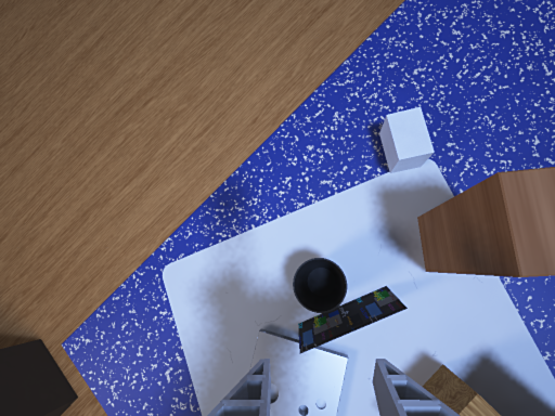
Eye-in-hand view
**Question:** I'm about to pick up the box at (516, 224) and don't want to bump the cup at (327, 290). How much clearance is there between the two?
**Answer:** About 7.9 centimetres

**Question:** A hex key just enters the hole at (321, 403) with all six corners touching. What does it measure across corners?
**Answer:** About 0.9 centimetres

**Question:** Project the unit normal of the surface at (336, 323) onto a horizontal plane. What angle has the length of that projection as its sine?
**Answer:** About 74°

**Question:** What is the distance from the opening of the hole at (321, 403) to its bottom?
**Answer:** About 0.3 centimetres

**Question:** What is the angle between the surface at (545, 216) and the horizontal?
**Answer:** About 0°

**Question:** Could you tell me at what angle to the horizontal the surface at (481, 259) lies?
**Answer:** About 90°

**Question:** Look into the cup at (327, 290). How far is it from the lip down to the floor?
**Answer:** About 5.7 centimetres

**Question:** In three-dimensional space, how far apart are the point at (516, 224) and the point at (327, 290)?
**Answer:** About 18.7 centimetres

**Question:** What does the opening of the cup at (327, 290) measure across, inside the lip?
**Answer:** About 4.3 centimetres

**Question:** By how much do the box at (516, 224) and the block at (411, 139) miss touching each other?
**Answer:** About 5.1 centimetres

